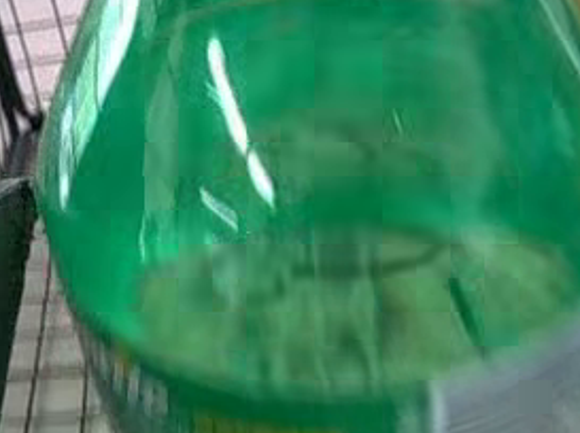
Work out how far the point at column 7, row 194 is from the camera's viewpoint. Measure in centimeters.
8.9 cm

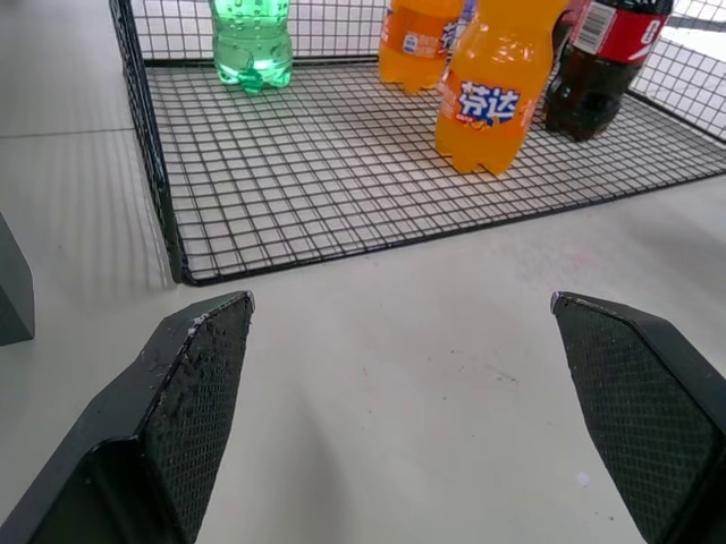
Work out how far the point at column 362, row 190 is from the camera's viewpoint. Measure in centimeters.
27.6 cm

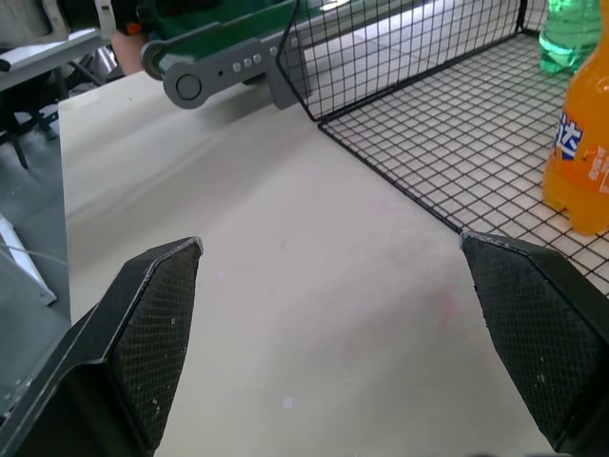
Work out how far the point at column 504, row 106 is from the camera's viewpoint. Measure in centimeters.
31.9 cm

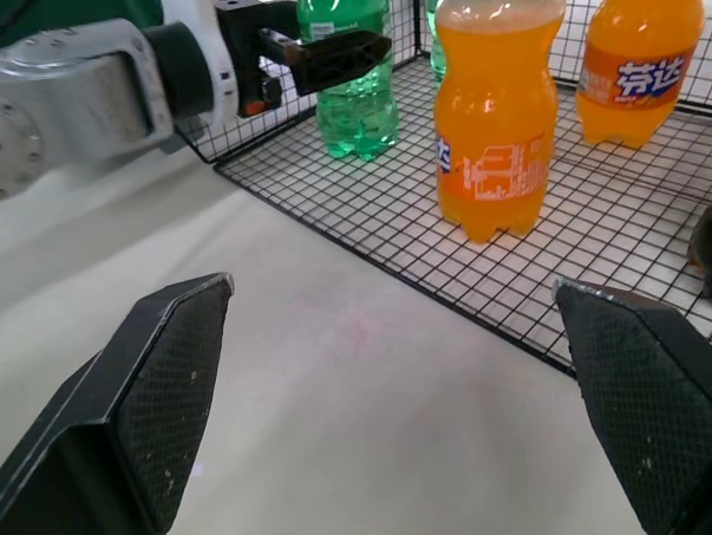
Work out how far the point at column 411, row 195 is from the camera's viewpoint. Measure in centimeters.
32.0 cm

